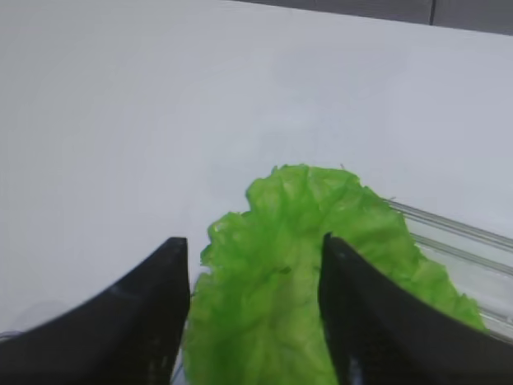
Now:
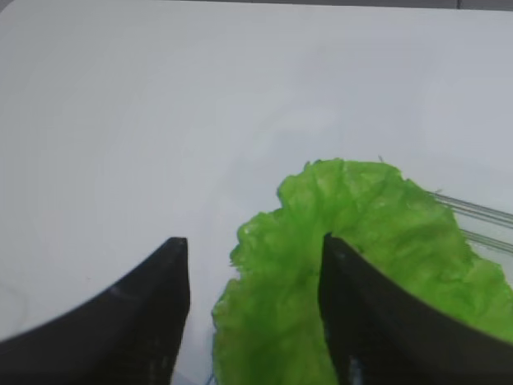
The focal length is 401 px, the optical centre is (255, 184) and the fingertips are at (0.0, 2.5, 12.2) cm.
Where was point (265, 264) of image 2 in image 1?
[233, 261]
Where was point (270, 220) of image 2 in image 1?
[238, 219]
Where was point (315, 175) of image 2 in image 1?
[282, 179]
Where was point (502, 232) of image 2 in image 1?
[446, 237]
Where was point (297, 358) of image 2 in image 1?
[259, 350]
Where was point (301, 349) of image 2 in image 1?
[263, 342]
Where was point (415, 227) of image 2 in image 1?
[370, 231]
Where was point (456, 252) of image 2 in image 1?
[405, 254]
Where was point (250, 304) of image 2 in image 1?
[219, 298]
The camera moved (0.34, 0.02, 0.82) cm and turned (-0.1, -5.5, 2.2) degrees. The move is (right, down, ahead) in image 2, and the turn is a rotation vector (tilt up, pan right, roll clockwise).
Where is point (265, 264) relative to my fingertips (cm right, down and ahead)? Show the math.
Match in image 1: (233, 261)
Lens distortion: small
Without the rotation = (233, 261) rotated by (0.1, 5.5, -2.2) degrees = (274, 260)
Shift in x = 274 - 265 = 9 px, too small to triangulate
Estimated depth ≈ 13.1 cm
Right of the camera = (x - centre x) * depth / focal length = (265 - 255) * 13.1 / 401 = 0.3 cm
Down from the camera = (y - centre y) * depth / focal length = (264 - 184) * 13.1 / 401 = 2.6 cm
From the fingertips = (right, down, depth) - fingertips = (0.3, 2.6, 13.1) - (0.0, 2.5, 12.2) = (0.3, 0.1, 0.9) cm
If I closed now, would that point be between the fingertips? maybe
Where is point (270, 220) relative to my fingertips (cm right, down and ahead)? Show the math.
Match in image 1: (238, 219)
Lens distortion: small
Without the rotation = (238, 219) rotated by (0.1, 5.5, -2.2) degrees = (278, 218)
Shift in x = 278 - 270 = 8 px, too small to triangulate
Estimated depth ≈ 13.5 cm
Right of the camera = (x - centre x) * depth / focal length = (270 - 255) * 13.5 / 401 = 0.5 cm
Down from the camera = (y - centre y) * depth / focal length = (220 - 184) * 13.5 / 401 = 1.2 cm
From the fingertips = (right, down, depth) - fingertips = (0.5, 1.2, 13.5) - (0.0, 2.5, 12.2) = (0.5, -1.3, 1.3) cm
If I closed now, would that point be between the fingertips? no
